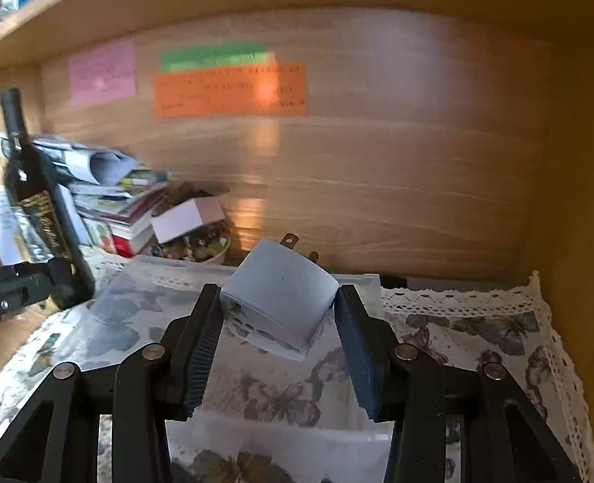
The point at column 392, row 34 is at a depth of 26.5 cm.
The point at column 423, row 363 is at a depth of 7.1 cm.
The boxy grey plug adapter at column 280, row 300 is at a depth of 10.3 cm.
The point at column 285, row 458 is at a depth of 19.6 cm.
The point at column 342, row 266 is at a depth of 42.7 cm.
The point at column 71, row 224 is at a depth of 30.8 cm.
